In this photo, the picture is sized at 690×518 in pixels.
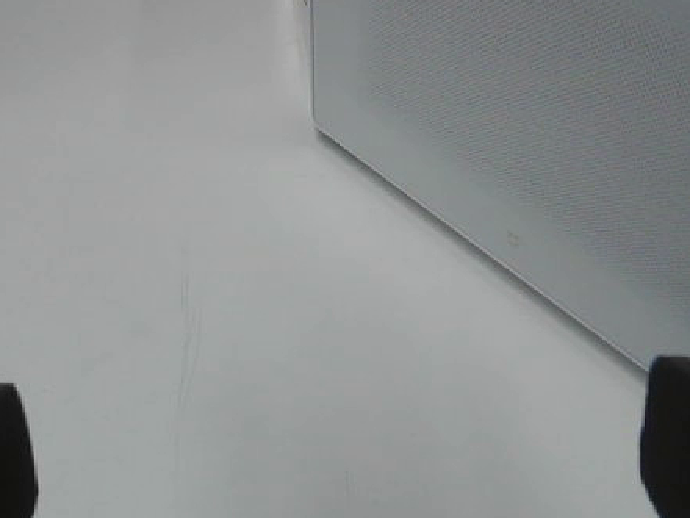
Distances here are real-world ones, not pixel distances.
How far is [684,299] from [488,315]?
0.366 ft

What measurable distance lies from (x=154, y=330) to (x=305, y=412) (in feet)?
0.325

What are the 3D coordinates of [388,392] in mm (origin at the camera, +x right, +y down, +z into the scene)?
(23, 70, 409)

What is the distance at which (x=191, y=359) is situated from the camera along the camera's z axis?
421mm

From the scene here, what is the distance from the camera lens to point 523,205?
1.330 feet

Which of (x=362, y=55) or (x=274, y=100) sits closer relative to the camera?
(x=362, y=55)

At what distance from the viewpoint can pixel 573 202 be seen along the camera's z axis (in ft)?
1.232

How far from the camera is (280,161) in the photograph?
20.34 inches

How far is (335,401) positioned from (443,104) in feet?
0.546

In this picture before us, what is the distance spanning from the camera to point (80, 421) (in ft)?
1.305

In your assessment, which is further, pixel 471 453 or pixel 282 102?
pixel 282 102

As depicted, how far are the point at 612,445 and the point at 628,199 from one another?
0.128 meters

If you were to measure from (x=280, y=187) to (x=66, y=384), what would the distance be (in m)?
0.179

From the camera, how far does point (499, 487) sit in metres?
0.378

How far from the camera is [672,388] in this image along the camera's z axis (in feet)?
0.370

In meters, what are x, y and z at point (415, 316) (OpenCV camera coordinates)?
(0.040, 0.033, 0.439)

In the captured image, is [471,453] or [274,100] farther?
[274,100]

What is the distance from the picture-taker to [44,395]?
40.7cm

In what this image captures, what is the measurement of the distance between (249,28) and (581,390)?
37.8cm

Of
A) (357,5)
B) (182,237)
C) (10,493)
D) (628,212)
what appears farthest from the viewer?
(182,237)

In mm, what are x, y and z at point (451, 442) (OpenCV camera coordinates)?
(53, 92, 392)

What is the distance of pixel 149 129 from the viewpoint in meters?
0.536

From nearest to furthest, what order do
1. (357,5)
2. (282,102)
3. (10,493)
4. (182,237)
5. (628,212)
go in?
(10,493)
(628,212)
(357,5)
(182,237)
(282,102)
